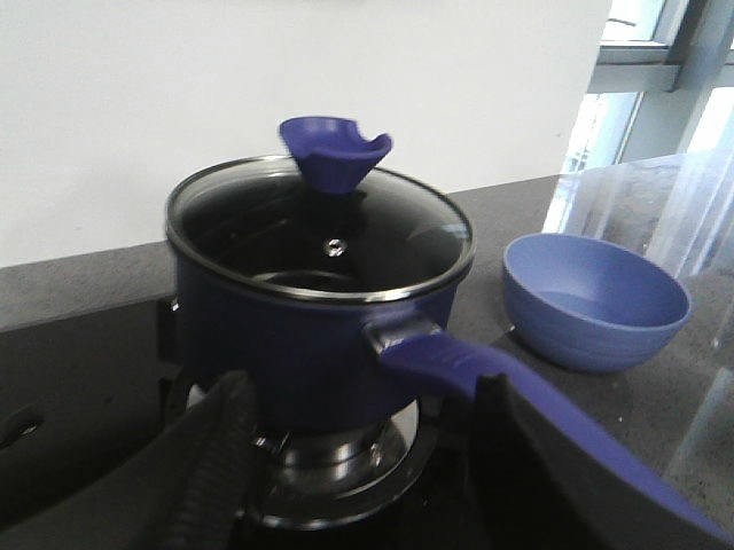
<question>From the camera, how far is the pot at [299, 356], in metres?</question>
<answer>0.257 metres</answer>
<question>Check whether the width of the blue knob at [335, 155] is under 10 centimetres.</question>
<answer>Yes</answer>
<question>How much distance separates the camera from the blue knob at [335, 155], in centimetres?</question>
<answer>27.4 centimetres</answer>
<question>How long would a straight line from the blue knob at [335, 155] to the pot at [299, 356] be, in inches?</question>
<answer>3.8 inches</answer>
